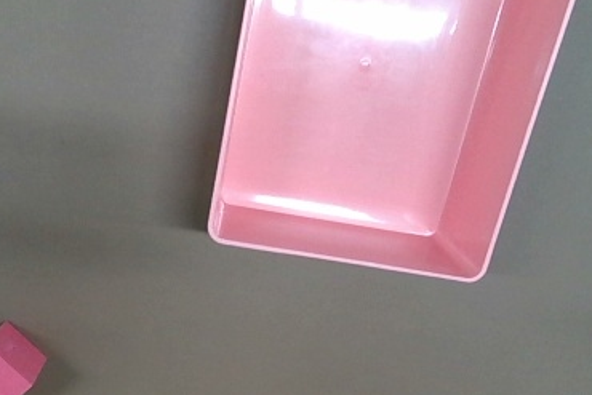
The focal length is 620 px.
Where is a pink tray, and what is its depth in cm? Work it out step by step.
Pixel: (408, 0)
Edge pixels: (241, 31), (544, 83)
Size in the image = √((544 − 241)² + (83 − 31)²) = 307 px
Actual size ≈ 25.6 cm
Depth = focal length × actual size ÷ size in the image = 620 × 25.6 ÷ 307 = 51.7 cm
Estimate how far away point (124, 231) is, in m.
0.62
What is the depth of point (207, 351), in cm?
67.0
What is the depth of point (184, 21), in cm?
55.6
